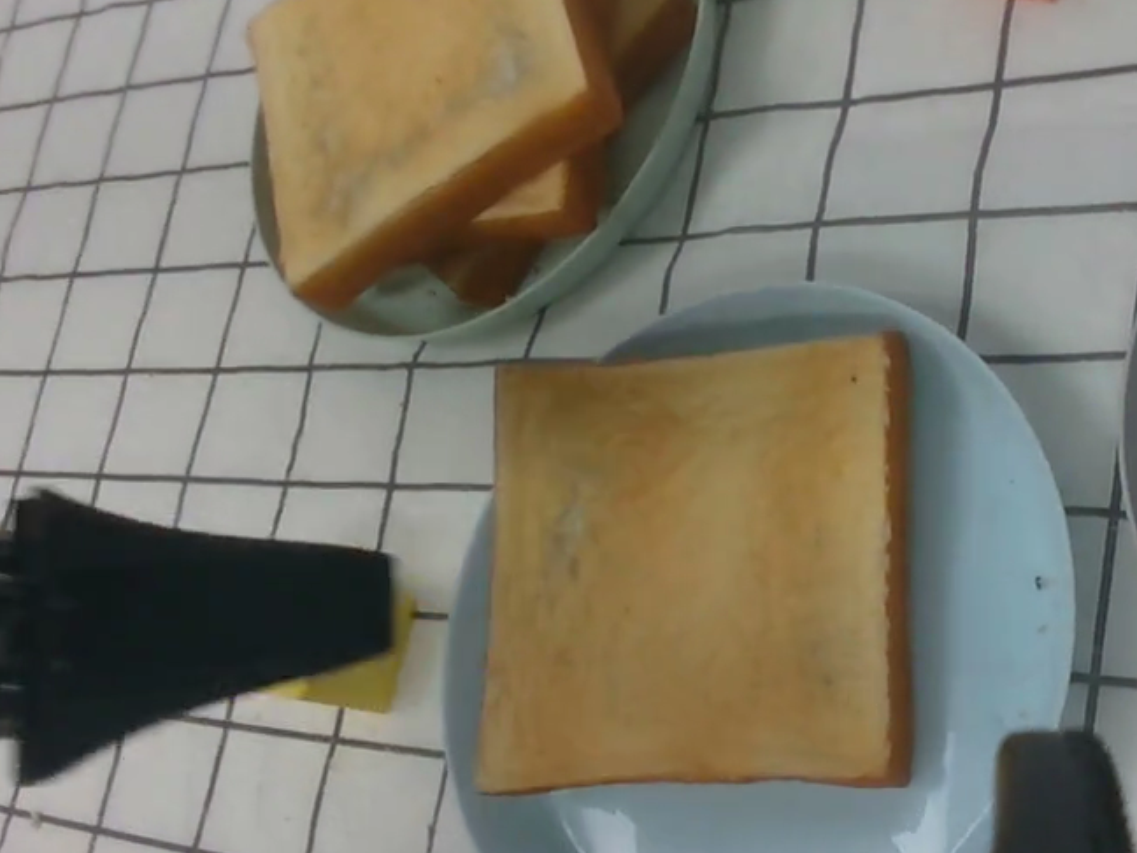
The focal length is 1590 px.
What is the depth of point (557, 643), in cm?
42.8
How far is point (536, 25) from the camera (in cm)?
45.8
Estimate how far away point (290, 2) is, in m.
0.53
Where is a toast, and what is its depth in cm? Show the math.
Location: (704, 474)
Edges: (691, 358), (694, 781)
Apparent span = sqrt((694 - 691)^2 + (781 - 358)^2) = 423 px
Physical span ≈ 11.2 cm
Depth = focal length * physical span / apparent span = 1590 * 11.2 / 423 = 42.1 cm
